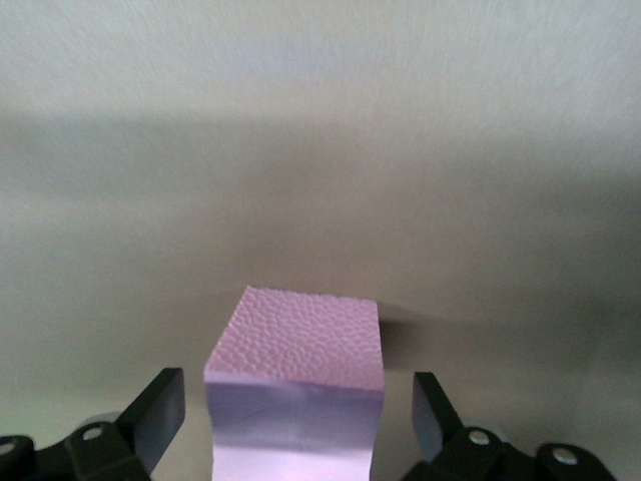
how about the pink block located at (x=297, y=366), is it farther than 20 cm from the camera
no
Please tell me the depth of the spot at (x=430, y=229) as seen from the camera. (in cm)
16.0 cm
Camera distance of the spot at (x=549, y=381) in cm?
18.3 cm
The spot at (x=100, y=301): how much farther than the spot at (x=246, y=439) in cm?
5.5 cm
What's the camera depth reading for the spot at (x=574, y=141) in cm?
14.3 cm
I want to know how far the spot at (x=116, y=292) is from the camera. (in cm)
18.5 cm
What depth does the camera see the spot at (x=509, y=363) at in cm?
18.1 cm
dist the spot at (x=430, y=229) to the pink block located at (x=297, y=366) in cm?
7.7 cm
